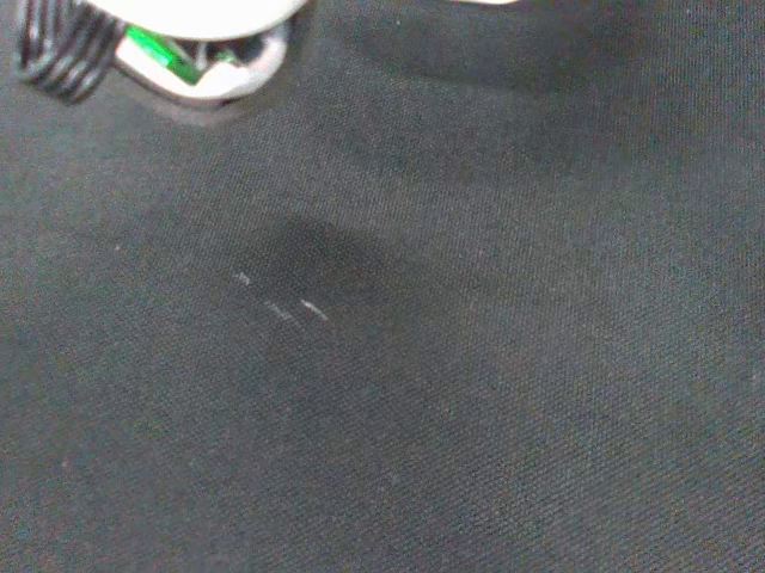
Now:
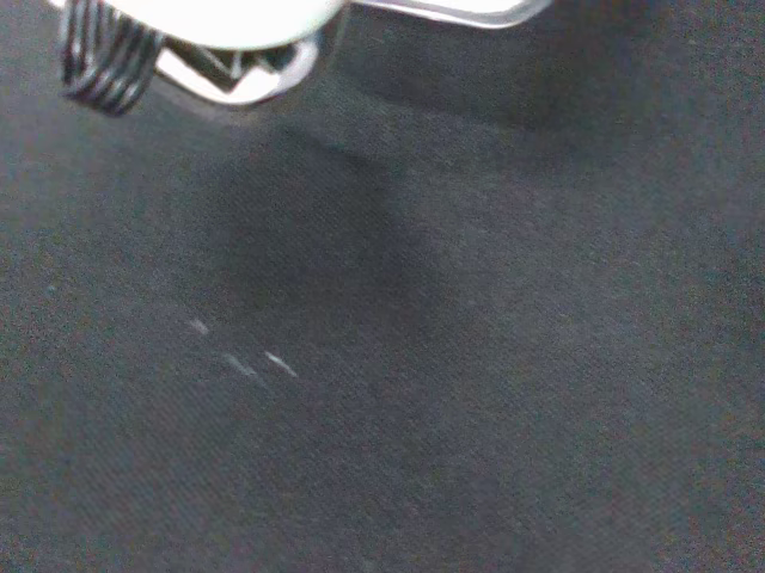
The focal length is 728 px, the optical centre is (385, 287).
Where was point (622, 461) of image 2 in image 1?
[615, 387]
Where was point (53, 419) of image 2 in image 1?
[122, 358]
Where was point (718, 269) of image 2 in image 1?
[707, 218]
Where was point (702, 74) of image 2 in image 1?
[696, 42]
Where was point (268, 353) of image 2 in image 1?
[302, 301]
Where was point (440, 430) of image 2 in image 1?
[454, 363]
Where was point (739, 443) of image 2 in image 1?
[721, 371]
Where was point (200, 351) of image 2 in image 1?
[244, 299]
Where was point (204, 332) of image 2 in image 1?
[248, 283]
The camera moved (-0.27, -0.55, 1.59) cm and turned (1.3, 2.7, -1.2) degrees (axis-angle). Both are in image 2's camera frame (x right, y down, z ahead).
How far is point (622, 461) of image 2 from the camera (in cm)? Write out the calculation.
Match in image 1: (615, 387)
Lens distortion: small
Corrected for the turn = (615, 387) rotated by (-1.3, -2.7, 1.2) degrees = (576, 407)
Disparity in y = 407 - 461 = -54 px
Pixels from centre = 407 - 287 = 120 px
Depth = (focal length · move down - pixels from centre · move ahead) / disparity = (728 · (-0.55) - 120 · 1.59) / (-54) = (-400.4 - 190.8) / (-54) = -591.2 / (-54) = 10.9 cm
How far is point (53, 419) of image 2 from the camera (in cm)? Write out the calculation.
Match in image 1: (122, 358)
Lens distortion: small
Corrected for the turn = (122, 358) rotated by (-1.3, -2.7, 1.2) degrees = (80, 370)
Disparity in y = 370 - 419 = -49 px
Pixels from centre = 370 - 287 = 83 px
Depth = (focal length · move down - pixels from centre · move ahead) / disparity = (728 · (-0.55) - 83 · 1.59) / (-49) = (-400.4 - 131.97) / (-49) = -532.37 / (-49) = 10.9 cm
